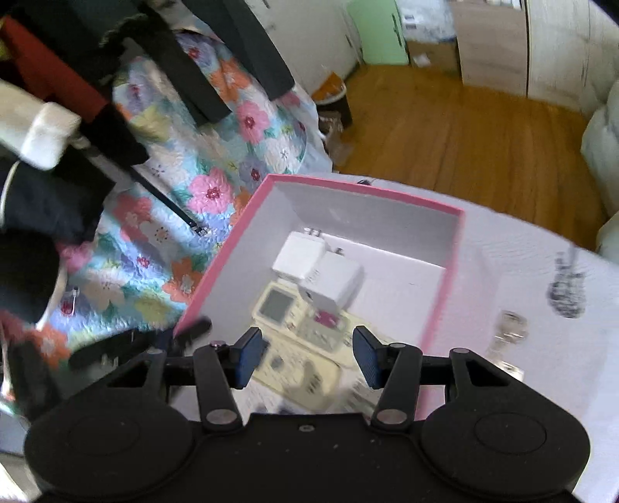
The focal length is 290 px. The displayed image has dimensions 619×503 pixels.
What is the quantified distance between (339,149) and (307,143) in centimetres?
42.7

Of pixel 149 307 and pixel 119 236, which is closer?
pixel 119 236

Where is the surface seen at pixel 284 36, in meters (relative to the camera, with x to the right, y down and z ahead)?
(-0.136, -1.350, 1.272)

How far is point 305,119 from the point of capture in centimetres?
110.0

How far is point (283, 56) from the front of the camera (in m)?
1.330

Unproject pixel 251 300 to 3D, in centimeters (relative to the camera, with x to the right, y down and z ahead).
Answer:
(-6.6, 3.8, 33.3)

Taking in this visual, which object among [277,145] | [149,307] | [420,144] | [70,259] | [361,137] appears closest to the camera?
[70,259]

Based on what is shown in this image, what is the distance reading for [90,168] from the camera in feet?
1.344

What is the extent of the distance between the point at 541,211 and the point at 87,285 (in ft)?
5.569

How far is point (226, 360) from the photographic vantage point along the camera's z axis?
0.328 ft

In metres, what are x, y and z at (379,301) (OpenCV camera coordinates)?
(0.078, 0.036, 0.304)

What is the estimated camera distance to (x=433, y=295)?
0.928ft

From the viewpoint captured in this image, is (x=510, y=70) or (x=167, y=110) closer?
(x=167, y=110)

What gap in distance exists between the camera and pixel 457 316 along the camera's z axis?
0.263 meters

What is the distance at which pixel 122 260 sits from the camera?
724 mm

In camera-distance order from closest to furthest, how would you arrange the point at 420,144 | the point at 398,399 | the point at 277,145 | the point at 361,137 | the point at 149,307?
the point at 398,399 → the point at 149,307 → the point at 277,145 → the point at 420,144 → the point at 361,137

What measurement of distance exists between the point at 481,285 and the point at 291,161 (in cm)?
97.5

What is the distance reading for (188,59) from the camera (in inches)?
26.14

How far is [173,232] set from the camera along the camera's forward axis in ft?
2.795

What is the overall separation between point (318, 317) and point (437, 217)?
0.158 metres

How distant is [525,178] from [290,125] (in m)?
1.080

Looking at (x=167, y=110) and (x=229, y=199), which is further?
(x=229, y=199)

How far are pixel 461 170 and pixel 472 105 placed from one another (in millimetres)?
591
